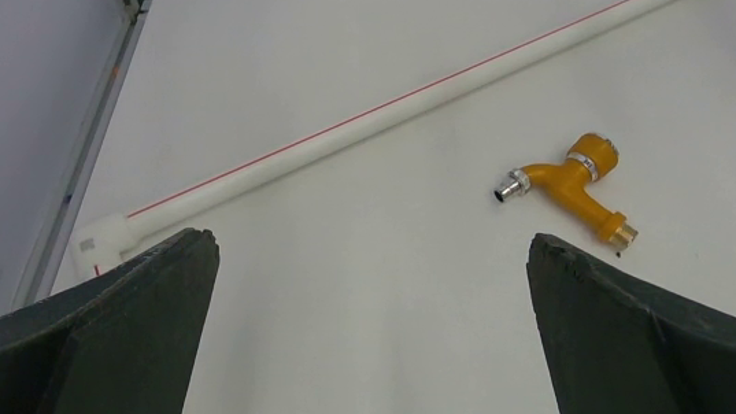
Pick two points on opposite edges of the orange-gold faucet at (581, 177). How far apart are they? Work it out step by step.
Real span ≈ 7.2 cm
Edges: (566, 212), (599, 136)
Apparent span = sqrt((599 - 566)^2 + (212 - 136)^2) = 83 px
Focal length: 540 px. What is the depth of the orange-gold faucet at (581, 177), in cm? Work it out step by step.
Distance = focal length * real span / apparent span = 540 * 7.2 / 83 = 46.8 cm
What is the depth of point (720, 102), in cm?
53.0
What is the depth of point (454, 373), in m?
0.380
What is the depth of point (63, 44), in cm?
56.7
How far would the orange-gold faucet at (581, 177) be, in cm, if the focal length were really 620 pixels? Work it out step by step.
Distance = focal length * real span / apparent span = 620 * 7.2 / 83 = 53.8 cm
